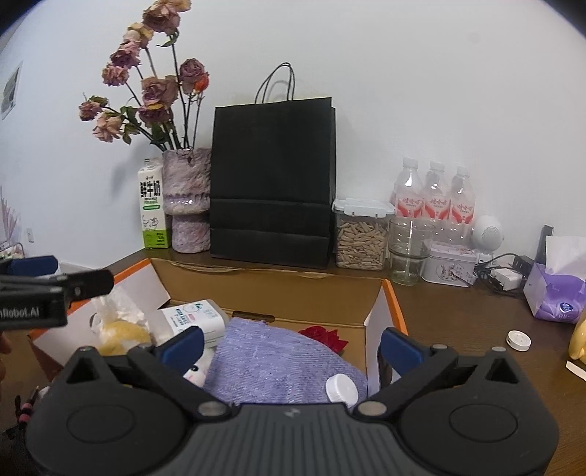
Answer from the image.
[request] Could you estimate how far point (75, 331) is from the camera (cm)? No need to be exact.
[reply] Somewhere near 21 cm.
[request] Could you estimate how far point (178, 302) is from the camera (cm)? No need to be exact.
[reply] Somewhere near 38 cm.
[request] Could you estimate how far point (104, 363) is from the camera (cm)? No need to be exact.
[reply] Somewhere near 7 cm.
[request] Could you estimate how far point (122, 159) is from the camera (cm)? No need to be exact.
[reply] Somewhere near 69 cm.
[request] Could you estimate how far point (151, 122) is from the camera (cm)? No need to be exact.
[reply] Somewhere near 44 cm.
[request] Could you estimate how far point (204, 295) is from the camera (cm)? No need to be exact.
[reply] Somewhere near 36 cm.
